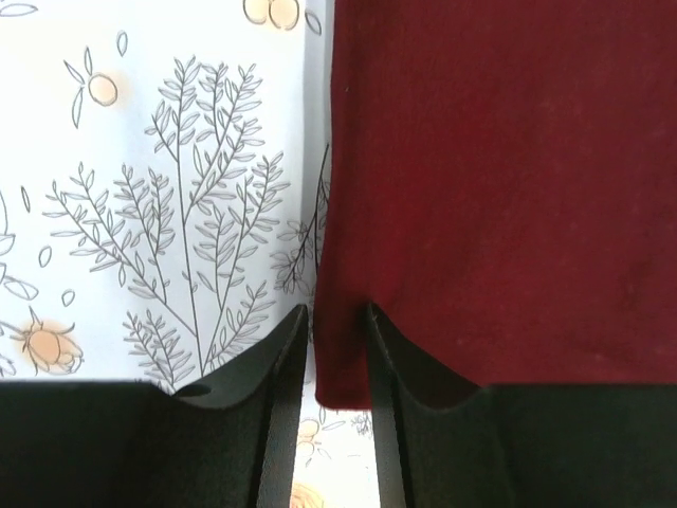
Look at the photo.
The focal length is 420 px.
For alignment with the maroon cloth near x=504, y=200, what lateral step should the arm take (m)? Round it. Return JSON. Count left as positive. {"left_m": -0.06}
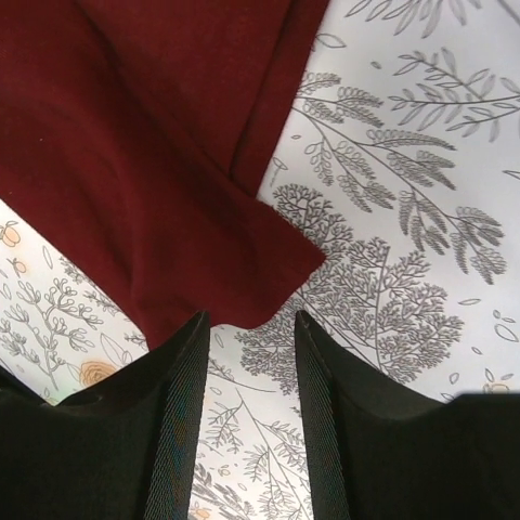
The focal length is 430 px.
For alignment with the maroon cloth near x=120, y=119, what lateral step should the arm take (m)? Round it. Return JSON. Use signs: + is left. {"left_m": 0.05}
